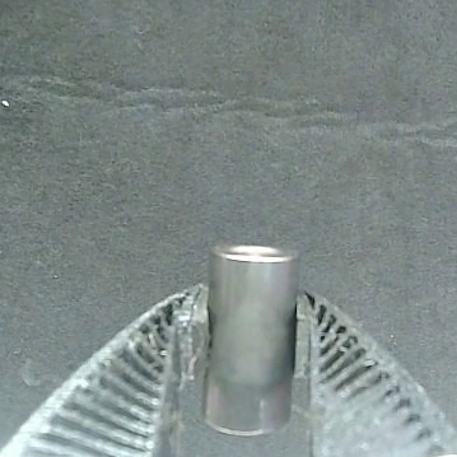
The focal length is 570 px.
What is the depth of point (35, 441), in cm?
8.7
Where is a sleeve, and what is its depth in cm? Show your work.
Location: (253, 346)
Edges: (210, 338), (295, 342)
Span in pixels = √((295 − 210)² + (342 − 338)²) = 85 px
Actual span ≈ 1.9 cm
Depth = focal length × actual span / span in pixels = 570 × 1.9 / 85 = 12.7 cm
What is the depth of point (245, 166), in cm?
27.6
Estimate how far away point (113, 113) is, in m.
0.270
